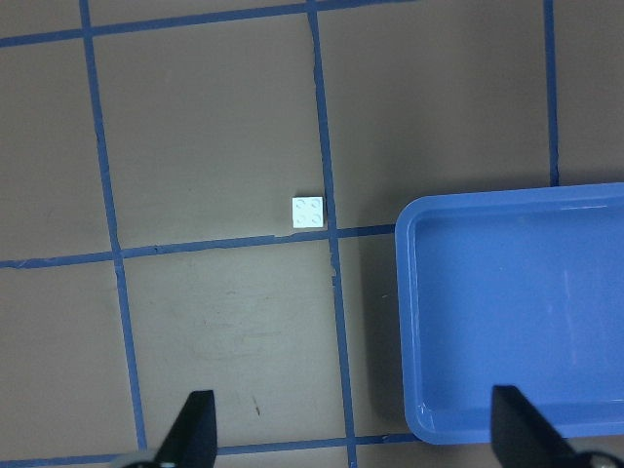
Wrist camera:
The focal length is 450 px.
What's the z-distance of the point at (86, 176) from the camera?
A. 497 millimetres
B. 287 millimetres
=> A
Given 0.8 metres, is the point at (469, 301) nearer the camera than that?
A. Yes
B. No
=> A
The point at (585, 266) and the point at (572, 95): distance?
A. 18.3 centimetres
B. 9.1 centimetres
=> A
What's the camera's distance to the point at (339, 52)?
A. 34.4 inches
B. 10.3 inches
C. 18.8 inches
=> C
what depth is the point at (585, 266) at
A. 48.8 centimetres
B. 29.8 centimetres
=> A
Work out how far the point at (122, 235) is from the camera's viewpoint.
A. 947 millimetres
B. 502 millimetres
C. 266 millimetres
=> B
